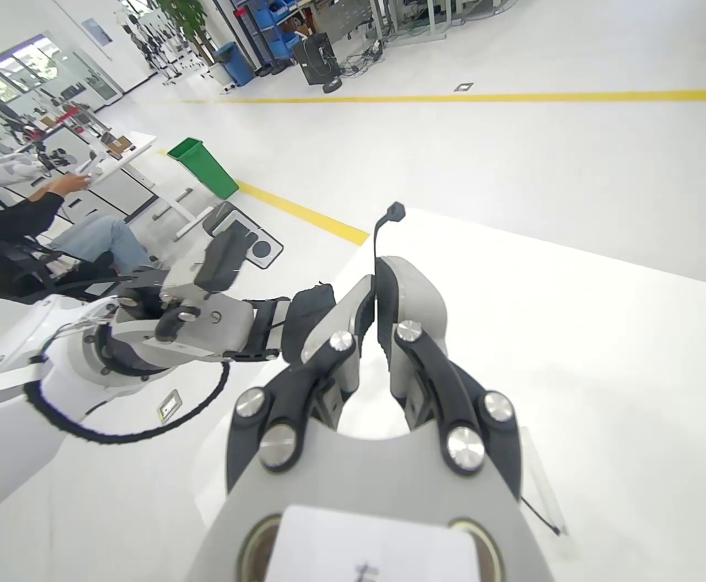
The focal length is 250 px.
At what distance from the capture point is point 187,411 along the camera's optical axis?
1.239m

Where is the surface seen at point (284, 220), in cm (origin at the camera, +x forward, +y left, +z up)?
(182.4, 66.8, 38.2)

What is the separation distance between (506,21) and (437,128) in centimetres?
171.8

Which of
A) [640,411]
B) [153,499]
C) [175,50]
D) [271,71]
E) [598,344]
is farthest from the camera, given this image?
[175,50]

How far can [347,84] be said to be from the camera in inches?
116.09

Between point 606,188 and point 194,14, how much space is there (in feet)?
19.661

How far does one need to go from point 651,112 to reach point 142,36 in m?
7.572

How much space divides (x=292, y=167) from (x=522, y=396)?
7.938 ft

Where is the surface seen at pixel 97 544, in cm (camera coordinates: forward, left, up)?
(102.1, 118.0, -116.4)

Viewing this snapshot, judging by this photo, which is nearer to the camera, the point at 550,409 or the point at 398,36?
the point at 550,409

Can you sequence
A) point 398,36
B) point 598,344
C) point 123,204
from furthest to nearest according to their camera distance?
point 398,36
point 123,204
point 598,344

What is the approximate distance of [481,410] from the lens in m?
0.066

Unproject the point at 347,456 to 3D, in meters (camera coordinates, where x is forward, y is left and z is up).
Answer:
(0.058, 0.006, -0.043)

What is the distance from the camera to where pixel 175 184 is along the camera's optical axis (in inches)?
112.79

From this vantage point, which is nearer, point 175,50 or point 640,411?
point 640,411

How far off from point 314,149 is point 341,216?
1.083 metres

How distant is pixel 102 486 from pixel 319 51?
4094 millimetres

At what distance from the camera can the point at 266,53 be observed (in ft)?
13.275

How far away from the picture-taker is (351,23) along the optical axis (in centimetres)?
331.0

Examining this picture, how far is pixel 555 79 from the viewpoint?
1705mm

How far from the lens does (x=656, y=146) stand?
3.899 feet

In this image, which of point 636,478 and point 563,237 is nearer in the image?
point 636,478

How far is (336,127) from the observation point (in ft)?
7.910
